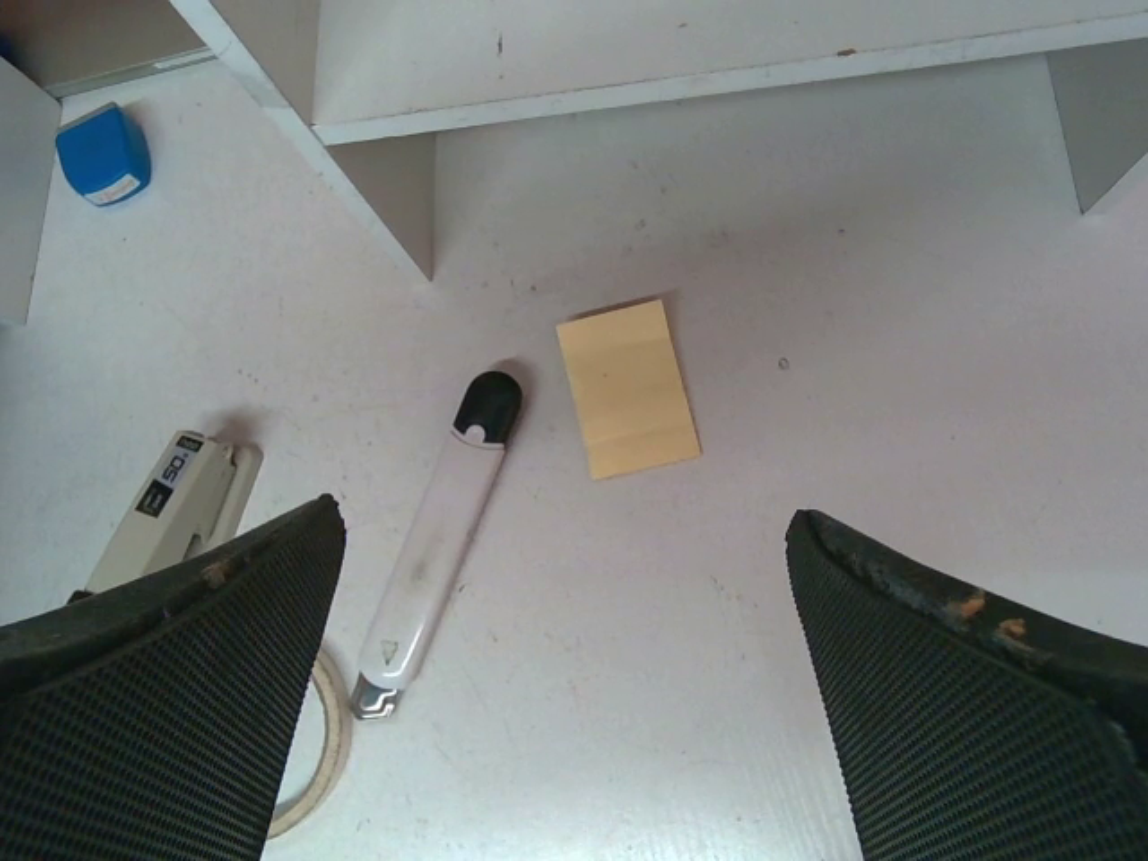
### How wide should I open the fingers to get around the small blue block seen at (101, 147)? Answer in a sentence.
To grasp the small blue block seen at (101, 147), the gripper must open about 1.9 in.

